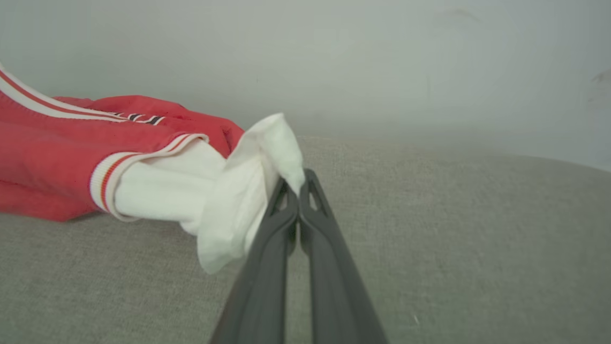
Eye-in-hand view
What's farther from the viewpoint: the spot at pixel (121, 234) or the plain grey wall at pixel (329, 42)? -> plain grey wall at pixel (329, 42)
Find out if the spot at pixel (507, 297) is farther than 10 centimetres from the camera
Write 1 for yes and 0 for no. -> 1
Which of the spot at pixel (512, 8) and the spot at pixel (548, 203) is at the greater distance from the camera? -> spot at pixel (512, 8)
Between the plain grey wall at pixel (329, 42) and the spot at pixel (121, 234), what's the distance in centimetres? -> 28.5
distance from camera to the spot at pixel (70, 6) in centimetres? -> 28.6
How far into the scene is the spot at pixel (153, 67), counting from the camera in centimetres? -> 34.7
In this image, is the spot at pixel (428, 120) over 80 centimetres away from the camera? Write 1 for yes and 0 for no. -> 0
